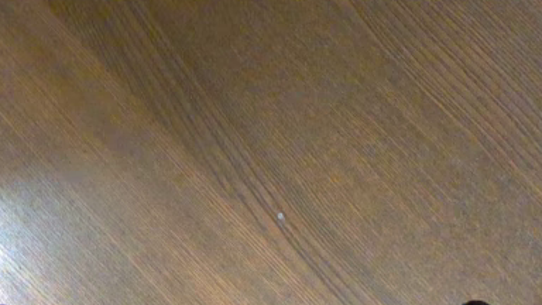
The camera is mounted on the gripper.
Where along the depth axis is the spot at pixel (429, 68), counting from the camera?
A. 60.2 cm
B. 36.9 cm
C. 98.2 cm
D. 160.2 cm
B.

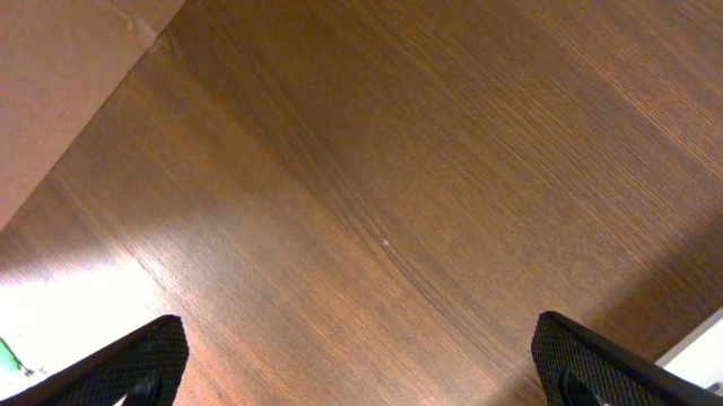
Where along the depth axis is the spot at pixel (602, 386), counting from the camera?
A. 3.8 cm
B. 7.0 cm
B.

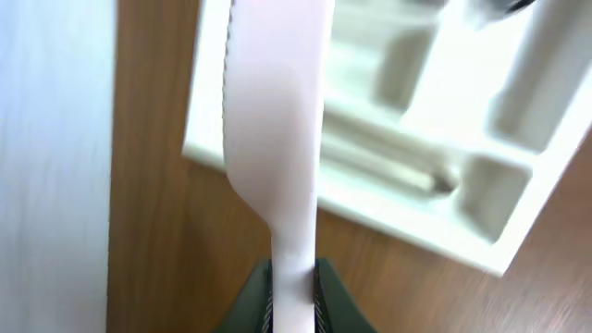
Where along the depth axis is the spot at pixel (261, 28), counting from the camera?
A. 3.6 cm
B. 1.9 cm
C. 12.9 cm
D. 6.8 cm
D.

